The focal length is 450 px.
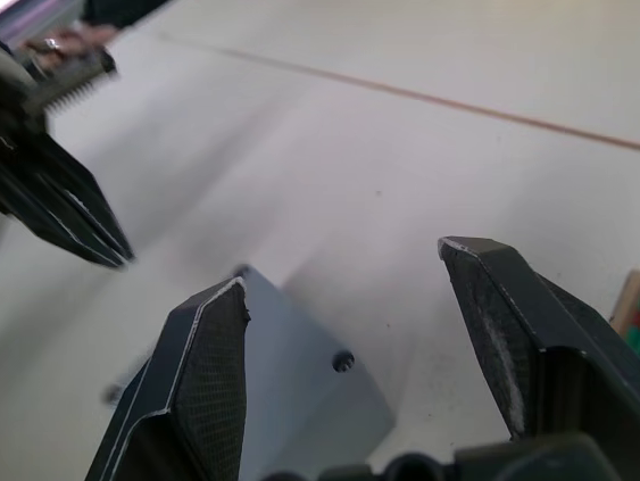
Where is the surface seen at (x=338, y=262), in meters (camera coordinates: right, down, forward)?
(0.009, 0.011, 0.220)

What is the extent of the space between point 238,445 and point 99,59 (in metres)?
0.17

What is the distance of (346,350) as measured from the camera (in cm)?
13.0

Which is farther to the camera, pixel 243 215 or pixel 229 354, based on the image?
pixel 243 215

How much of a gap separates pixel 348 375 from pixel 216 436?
5.9 cm

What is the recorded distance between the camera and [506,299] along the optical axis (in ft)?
0.23

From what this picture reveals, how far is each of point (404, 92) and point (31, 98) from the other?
0.724ft

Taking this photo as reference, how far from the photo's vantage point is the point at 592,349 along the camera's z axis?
6.1 cm

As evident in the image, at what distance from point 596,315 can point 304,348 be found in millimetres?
81

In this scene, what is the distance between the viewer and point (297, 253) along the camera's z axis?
9.07 inches

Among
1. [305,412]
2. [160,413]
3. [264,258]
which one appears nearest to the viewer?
[160,413]

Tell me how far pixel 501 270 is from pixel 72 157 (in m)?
0.16

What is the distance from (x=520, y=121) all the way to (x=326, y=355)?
197 millimetres

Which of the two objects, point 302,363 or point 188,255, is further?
point 188,255

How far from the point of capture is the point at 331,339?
0.13 m

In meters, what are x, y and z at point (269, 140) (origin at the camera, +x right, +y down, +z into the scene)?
(-0.034, -0.069, 0.306)

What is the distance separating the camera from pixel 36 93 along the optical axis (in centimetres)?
16.7

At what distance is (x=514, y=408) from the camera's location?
71 millimetres

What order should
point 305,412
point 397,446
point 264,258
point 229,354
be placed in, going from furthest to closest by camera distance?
point 264,258, point 397,446, point 305,412, point 229,354

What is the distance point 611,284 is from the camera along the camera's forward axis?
0.18 m

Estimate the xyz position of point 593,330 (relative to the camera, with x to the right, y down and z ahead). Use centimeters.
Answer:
(4.0, 1.3, 6.5)

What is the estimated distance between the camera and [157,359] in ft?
0.23
